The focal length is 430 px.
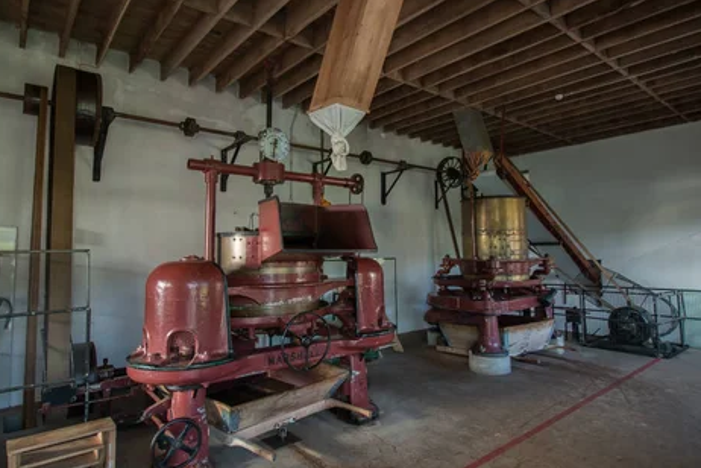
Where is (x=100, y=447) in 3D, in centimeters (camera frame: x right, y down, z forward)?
(-156, 133, 275)

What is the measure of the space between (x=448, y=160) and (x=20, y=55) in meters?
6.45

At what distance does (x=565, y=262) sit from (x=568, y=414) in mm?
5486

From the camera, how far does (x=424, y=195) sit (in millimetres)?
8613

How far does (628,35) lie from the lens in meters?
4.43

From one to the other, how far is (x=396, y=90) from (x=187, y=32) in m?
2.86

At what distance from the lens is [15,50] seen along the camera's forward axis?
14.6 feet

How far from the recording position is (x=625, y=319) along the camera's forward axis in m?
6.41

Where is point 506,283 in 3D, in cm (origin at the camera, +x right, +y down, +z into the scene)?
(222, 70, 604)

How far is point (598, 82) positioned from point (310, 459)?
19.1 feet

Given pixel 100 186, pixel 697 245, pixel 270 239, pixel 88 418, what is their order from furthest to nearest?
pixel 697 245 > pixel 100 186 > pixel 88 418 > pixel 270 239

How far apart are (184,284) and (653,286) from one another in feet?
27.0

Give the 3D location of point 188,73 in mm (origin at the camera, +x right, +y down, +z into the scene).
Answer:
(-2114, -2104, 5617)

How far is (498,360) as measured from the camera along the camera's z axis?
536 cm

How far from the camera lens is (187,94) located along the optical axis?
5.59m

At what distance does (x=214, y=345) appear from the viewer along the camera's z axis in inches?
117

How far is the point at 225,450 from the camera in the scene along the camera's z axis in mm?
3470

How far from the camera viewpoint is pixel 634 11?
4.08m

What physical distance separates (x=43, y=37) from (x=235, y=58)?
1.98 m

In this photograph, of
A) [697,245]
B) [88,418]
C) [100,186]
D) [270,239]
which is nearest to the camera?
[270,239]

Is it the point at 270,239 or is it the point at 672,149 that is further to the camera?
the point at 672,149

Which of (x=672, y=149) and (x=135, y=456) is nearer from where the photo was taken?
(x=135, y=456)
